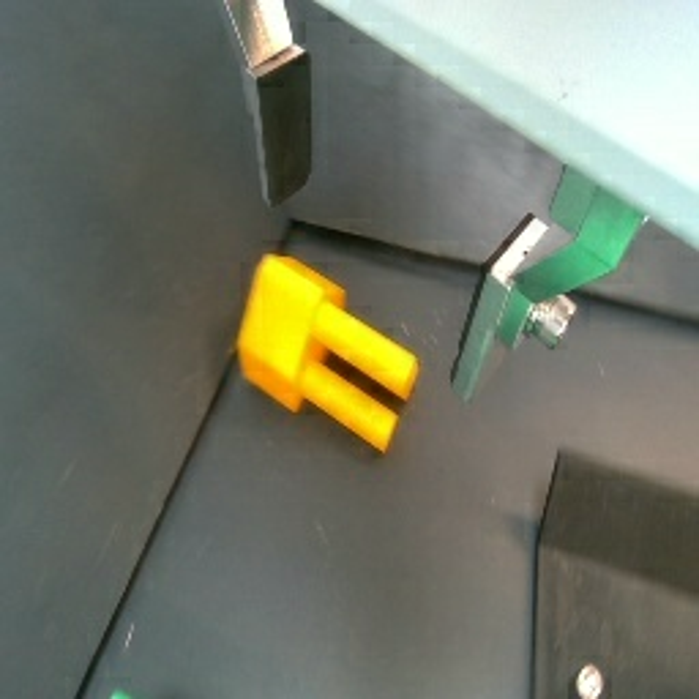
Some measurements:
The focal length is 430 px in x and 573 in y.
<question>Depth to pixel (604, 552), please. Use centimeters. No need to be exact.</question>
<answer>22</answer>
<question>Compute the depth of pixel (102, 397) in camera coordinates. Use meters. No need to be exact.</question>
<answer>0.23</answer>
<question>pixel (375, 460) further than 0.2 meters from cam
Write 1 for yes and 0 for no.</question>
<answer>1</answer>
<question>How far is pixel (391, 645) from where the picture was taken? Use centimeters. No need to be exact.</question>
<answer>22</answer>
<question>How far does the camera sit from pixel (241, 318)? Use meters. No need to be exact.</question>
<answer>0.30</answer>
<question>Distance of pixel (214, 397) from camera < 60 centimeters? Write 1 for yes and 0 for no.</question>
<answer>1</answer>
